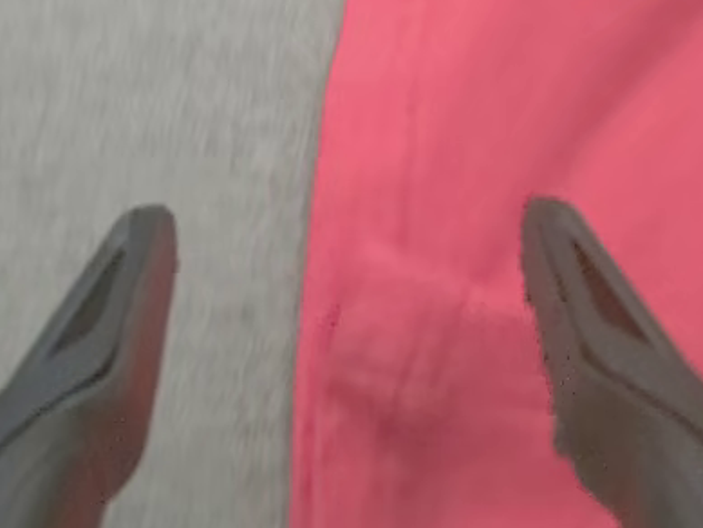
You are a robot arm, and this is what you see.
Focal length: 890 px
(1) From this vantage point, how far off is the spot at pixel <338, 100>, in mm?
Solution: 164 mm.
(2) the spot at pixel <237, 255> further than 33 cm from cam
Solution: No.
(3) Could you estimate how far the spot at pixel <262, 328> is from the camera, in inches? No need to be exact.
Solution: 6 in.
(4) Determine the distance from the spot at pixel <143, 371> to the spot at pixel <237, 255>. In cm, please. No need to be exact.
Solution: 7 cm.
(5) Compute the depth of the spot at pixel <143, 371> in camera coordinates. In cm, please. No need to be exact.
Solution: 9 cm.
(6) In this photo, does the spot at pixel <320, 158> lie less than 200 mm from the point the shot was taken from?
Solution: Yes.
